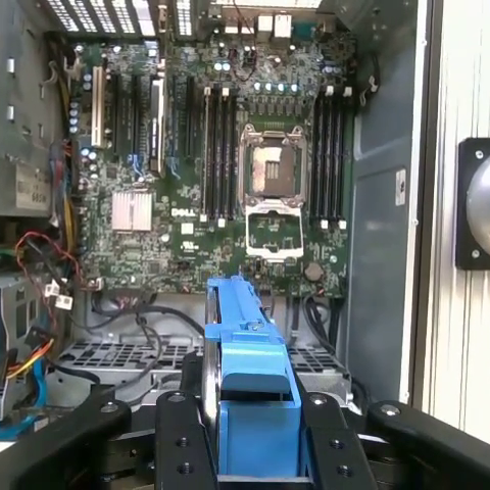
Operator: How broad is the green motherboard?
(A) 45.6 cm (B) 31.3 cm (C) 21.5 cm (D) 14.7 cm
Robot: B
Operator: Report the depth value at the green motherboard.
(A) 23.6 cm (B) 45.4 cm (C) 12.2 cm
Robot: B
